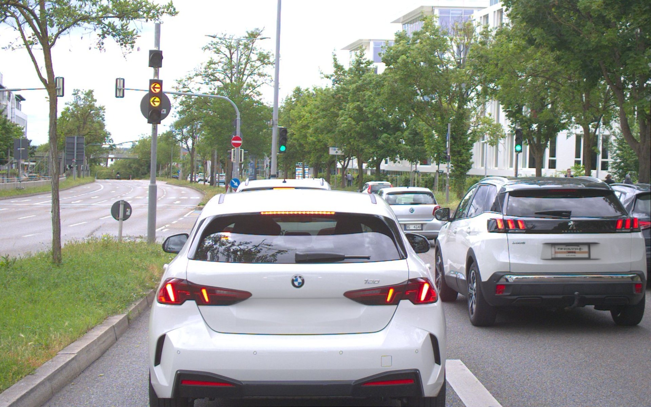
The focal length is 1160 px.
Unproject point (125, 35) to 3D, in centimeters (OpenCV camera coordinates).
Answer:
(-257, -213, 1513)

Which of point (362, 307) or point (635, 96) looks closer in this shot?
point (362, 307)

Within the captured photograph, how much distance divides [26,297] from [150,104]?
10.1 meters

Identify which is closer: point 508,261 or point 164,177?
point 508,261

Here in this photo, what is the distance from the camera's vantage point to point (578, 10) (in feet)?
110

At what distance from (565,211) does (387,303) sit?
5030 millimetres

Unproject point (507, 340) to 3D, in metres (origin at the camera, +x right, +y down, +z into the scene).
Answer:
(1.83, 1.39, 11.56)

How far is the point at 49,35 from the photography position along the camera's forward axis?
51.3 feet

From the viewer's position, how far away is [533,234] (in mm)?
11148

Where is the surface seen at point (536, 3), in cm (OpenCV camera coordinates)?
(580, -531, 3165)

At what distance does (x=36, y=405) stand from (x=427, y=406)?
2558mm

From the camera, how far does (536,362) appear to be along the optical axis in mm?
10208

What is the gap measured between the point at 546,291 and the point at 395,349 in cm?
482

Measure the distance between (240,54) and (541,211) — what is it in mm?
69298

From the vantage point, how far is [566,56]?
115ft

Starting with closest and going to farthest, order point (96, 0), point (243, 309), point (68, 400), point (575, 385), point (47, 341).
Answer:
point (243, 309) → point (68, 400) → point (575, 385) → point (47, 341) → point (96, 0)

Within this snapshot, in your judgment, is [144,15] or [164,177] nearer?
[144,15]

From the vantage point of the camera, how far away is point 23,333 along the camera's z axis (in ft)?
33.0

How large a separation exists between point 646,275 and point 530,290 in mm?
1097

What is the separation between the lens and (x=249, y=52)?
7995cm

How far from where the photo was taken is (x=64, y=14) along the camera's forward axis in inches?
552

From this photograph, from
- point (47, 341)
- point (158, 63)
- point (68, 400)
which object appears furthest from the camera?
point (158, 63)

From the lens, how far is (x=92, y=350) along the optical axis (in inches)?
375
